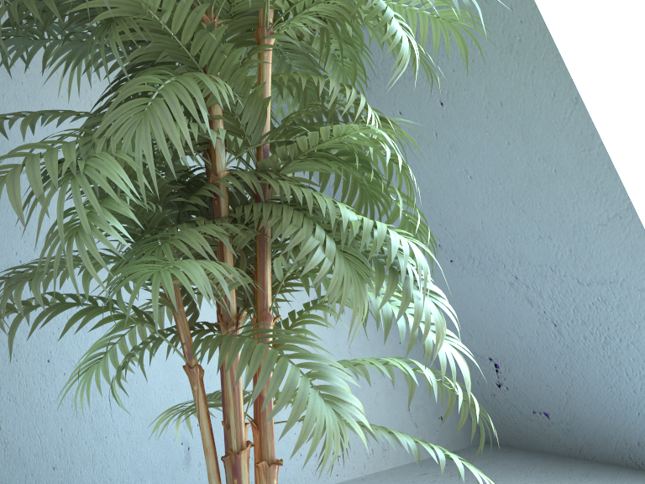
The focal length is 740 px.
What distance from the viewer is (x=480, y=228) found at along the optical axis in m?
2.40

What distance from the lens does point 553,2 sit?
1.84 m

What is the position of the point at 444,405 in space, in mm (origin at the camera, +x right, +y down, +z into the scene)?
(505, 677, 3106)

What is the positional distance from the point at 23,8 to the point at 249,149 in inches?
16.5

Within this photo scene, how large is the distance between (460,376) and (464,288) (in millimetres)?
533

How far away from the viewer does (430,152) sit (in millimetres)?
2323

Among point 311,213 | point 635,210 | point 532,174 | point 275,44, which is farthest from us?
point 532,174

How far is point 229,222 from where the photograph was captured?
3.95ft

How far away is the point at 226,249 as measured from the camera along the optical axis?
1.23 metres

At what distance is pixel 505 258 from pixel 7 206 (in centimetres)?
153

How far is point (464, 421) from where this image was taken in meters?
1.42

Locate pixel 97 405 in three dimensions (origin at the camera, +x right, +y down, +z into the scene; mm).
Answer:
(-672, 487, 2188)

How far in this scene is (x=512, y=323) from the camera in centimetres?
261

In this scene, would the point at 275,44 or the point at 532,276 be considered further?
the point at 532,276

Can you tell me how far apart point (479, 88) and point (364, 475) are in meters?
1.52

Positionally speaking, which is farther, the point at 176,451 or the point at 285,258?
the point at 176,451

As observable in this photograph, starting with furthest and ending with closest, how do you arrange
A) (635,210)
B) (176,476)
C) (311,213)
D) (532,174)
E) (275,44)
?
(176,476), (532,174), (635,210), (275,44), (311,213)

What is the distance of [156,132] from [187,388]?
1547 mm

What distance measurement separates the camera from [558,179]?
6.86ft

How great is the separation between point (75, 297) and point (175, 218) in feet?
0.72

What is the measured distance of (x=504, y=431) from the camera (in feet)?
10.1

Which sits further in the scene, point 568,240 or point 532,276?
point 532,276

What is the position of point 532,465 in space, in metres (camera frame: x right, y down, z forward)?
(0.79, 0.84, 2.83)
